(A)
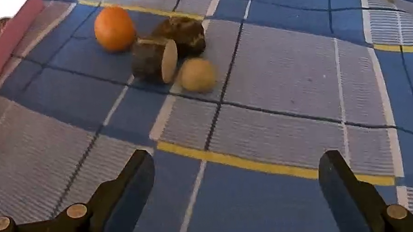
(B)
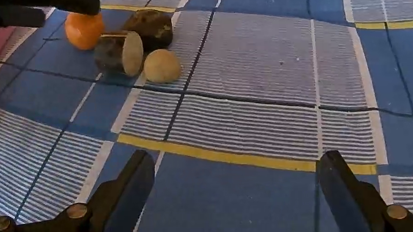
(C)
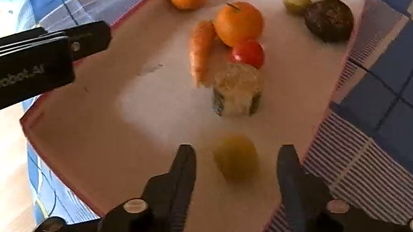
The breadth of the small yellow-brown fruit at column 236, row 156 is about 25 millimeters.
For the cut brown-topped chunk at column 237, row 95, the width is 32 millimeters.
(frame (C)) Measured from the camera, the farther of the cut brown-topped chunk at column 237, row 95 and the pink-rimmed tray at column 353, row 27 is the pink-rimmed tray.
